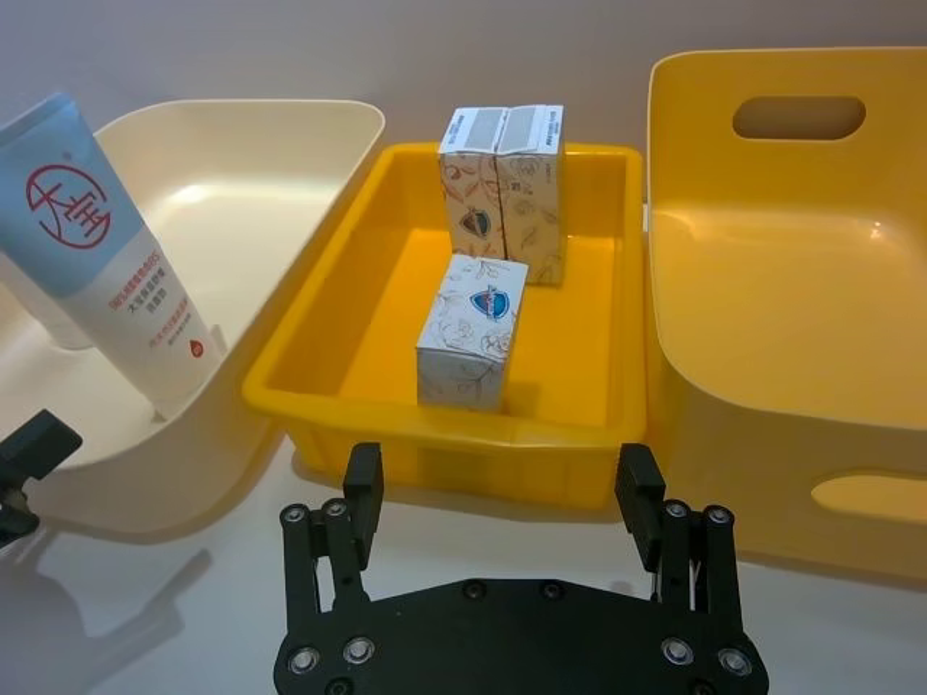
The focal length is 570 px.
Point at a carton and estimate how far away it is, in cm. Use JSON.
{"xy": [468, 333], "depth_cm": 22.4}
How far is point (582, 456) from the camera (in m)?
0.23
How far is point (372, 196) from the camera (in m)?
0.37
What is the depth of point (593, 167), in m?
0.38
